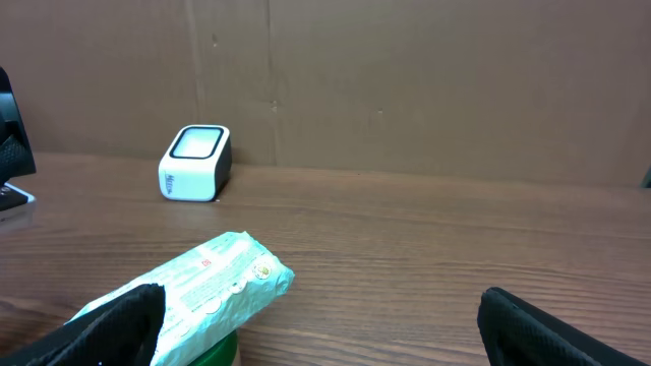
Only counting the approach direction, the teal packet is forward of the fingertip plane by 3.5 inches.
The lateral shift required before the jaws line up with the teal packet is 2.4 inches to the left.
